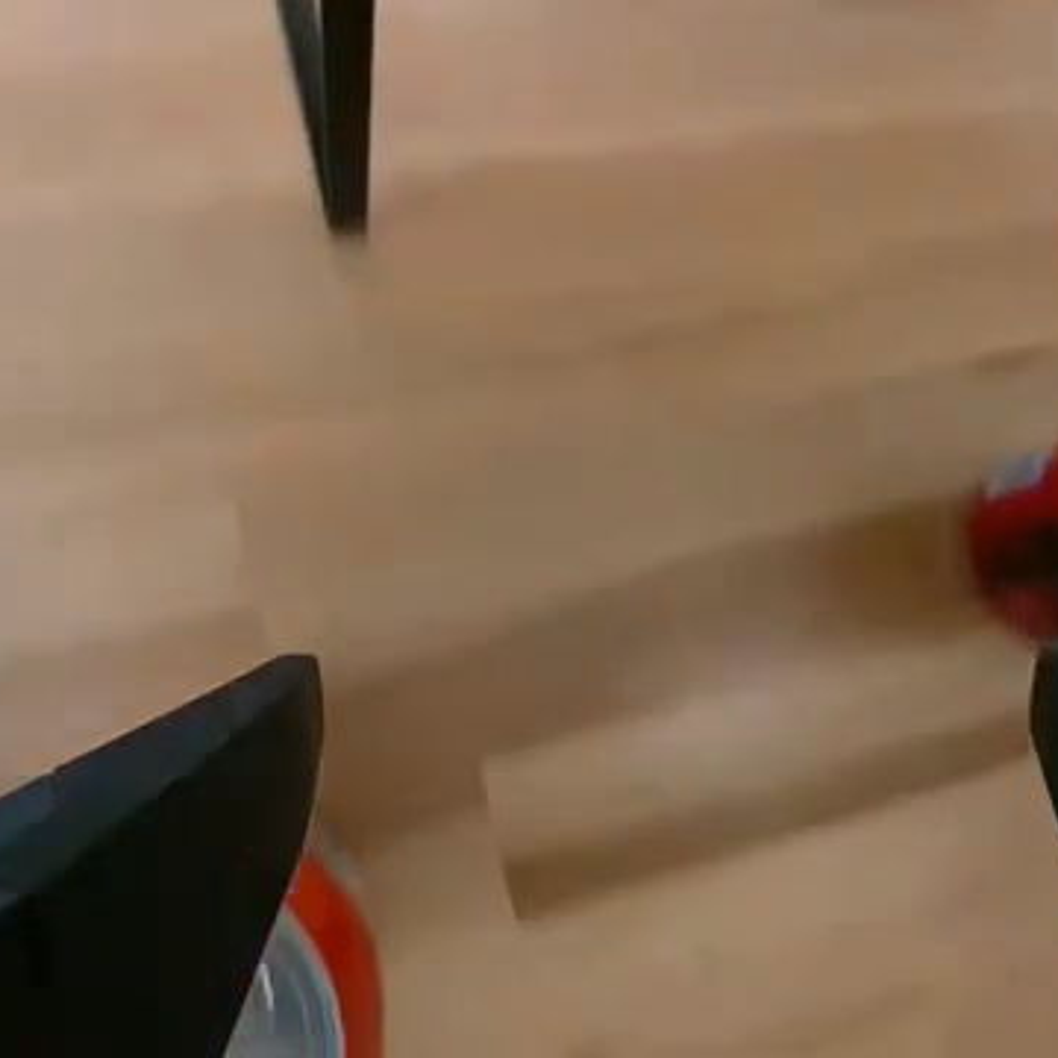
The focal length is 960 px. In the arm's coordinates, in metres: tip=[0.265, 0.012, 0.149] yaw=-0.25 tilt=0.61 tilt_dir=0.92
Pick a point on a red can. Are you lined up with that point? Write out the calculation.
Red can: pixel (295, 985)
Going straight down, the gripper lands at: (473, 723)
Gap right in the image ≈ -0.042 m
Gap up in the image ≈ -0.038 m
Image right, in the arm's axes = (cos(yaw), sin(yaw)) = (cos(-0.25), sin(-0.25)) = (0.969, -0.247)
Image up, in the arm's axes = (-sin(yaw), cos(yaw)) = (0.247, 0.969)
Move = gap right × image right + gap up × image up = -0.042 × (0.969, -0.247) + (-0.038) × (0.247, 0.969) = (-0.050, -0.026) m
New position = tip + move = (0.265, 0.012) + (-0.050, -0.026) = (0.215, -0.014) m
Length of the move = √((-0.050)² + (-0.026)²) = 0.056 m
Lined up (within 0.02 m)? 0.056 ≥ 0.02, so no
